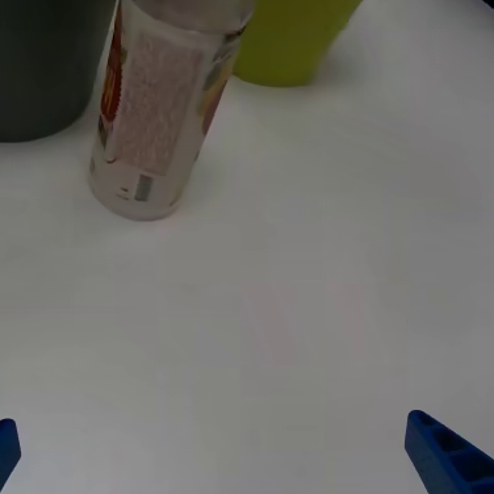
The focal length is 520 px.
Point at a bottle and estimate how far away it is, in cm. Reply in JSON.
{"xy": [167, 87], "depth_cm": 26.9}
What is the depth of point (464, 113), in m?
0.563
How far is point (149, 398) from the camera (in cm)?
28.2
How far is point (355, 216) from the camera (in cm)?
41.5
